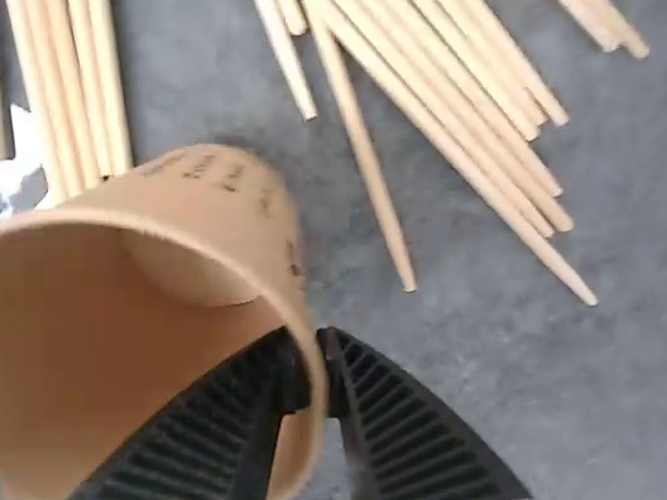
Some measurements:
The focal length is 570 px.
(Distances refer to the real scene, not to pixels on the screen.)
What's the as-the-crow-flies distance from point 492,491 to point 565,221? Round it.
13 cm.

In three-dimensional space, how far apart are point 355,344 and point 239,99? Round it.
10 cm.

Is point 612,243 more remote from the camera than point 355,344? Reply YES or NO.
YES.

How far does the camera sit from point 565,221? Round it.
20 cm.

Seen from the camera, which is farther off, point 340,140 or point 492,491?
Point 340,140.

